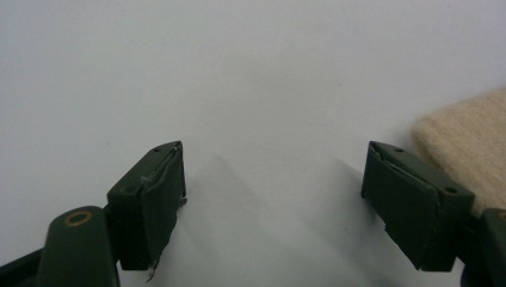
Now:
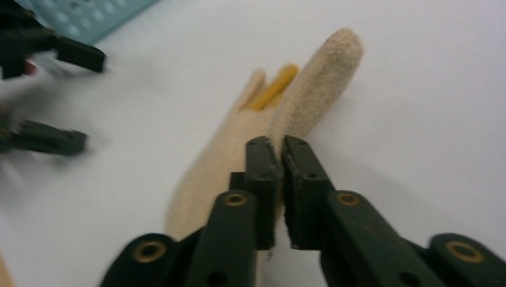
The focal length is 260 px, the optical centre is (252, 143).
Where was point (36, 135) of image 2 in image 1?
moved
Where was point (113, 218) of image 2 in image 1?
out of view
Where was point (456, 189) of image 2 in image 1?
[352, 61]
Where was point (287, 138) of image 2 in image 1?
moved
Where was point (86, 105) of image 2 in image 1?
out of view
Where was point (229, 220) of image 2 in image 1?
on the gripper
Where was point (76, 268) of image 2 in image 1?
out of view
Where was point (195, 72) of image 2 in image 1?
out of view
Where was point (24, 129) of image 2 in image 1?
moved
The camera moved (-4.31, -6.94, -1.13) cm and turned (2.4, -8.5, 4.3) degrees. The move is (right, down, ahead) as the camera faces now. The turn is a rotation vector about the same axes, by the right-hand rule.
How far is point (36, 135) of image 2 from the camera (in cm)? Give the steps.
Match in image 1: it moved, so can't triangulate
Depth: about 17.5 cm
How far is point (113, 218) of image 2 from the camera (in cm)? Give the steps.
Match in image 1: out of view, so can't triangulate
Depth: about 17.2 cm
